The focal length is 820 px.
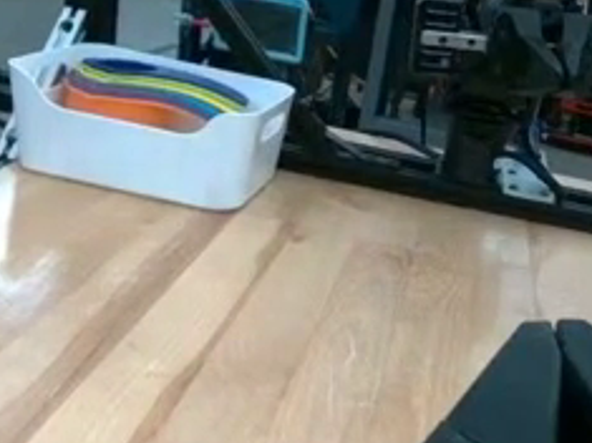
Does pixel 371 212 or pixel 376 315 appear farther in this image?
pixel 371 212

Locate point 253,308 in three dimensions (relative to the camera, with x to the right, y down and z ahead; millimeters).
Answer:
(-22, 51, 498)

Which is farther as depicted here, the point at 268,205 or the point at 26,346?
the point at 268,205

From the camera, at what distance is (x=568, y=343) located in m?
0.09

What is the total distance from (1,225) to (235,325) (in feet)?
0.60

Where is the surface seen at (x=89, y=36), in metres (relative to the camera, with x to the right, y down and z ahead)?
(-0.171, -0.160, 0.752)

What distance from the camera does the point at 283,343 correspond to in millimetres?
464

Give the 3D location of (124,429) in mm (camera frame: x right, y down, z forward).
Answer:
(-71, 91, 379)

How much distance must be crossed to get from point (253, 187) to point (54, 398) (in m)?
0.29

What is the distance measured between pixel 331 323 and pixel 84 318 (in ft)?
0.44

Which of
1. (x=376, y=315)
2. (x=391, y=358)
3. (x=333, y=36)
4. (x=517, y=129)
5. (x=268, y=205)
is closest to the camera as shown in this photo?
(x=391, y=358)

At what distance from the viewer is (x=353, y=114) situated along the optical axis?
288.2 cm

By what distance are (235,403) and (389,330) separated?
0.396 feet

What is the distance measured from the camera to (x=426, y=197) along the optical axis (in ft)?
2.37

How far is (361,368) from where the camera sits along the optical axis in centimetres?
44.6

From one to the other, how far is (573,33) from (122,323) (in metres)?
0.33

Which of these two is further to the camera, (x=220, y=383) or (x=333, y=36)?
(x=333, y=36)

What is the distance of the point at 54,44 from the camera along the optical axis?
28.76 inches

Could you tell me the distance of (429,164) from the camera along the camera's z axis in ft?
2.51

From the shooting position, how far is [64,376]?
413 mm

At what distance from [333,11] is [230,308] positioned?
233.8 cm

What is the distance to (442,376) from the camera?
1.460 feet

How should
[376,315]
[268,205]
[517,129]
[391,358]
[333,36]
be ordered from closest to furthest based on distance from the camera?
1. [391,358]
2. [376,315]
3. [268,205]
4. [517,129]
5. [333,36]
